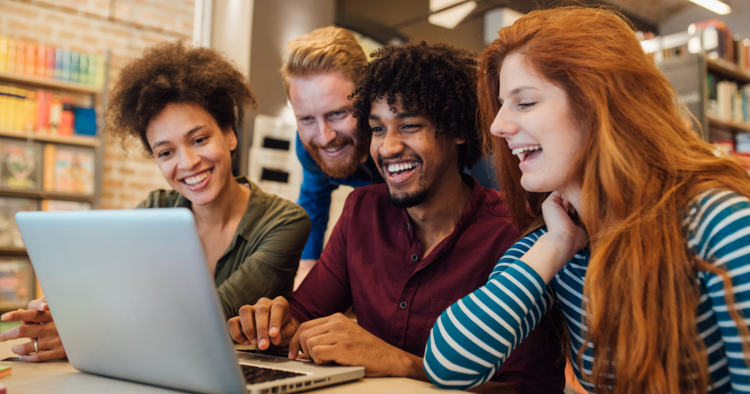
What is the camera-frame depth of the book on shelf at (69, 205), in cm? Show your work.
Opposite edges: (41, 205), (91, 205)
True size across the line of sight ≈ 38.5 cm
Apparent size = 91 - 41 = 50 px
Focal length ≈ 520 px
Distance = focal length × true size / apparent size = 520 × 38.5 / 50 = 400.4 cm
